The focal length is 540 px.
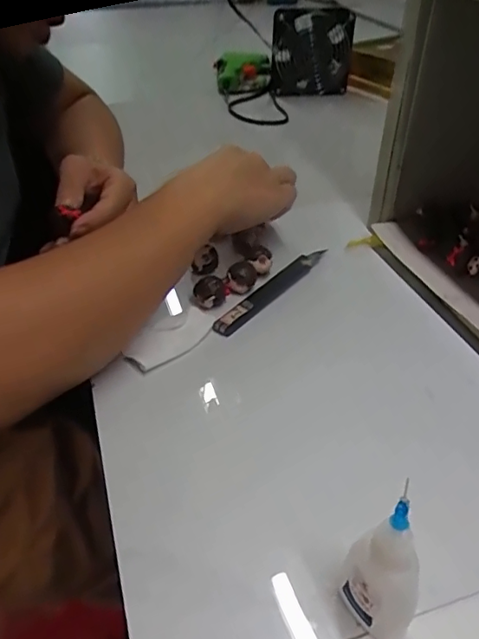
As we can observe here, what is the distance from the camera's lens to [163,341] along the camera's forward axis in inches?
15.11

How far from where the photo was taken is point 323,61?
82.9 centimetres

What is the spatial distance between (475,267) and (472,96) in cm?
15.4

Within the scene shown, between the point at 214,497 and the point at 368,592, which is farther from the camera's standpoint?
the point at 214,497

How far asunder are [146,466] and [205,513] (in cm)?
7.7

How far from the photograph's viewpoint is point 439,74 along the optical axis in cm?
44.0

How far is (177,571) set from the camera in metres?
0.454

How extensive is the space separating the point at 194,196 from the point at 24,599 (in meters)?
0.361

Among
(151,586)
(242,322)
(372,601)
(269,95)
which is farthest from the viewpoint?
(269,95)

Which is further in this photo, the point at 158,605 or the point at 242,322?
the point at 158,605

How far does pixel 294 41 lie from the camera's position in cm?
80.7

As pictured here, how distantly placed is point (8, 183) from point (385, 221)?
34.9 centimetres

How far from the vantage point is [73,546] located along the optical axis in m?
0.442

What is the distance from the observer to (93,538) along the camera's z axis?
0.477m

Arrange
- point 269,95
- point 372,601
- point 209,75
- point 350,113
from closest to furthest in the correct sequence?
point 372,601 → point 269,95 → point 350,113 → point 209,75

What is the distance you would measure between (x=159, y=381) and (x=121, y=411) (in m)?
0.034

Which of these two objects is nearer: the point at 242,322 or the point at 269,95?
the point at 242,322

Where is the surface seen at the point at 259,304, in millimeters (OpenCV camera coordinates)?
(16, -12, 424)

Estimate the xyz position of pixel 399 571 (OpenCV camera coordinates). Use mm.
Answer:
(66, 104, 221)

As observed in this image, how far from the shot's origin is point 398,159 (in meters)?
0.477

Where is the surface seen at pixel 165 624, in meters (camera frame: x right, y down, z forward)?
(-0.063, 0.259, 0.455)

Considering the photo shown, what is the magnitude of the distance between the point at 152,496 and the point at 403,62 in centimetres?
39.8

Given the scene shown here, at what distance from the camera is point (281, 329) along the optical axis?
43.8 centimetres
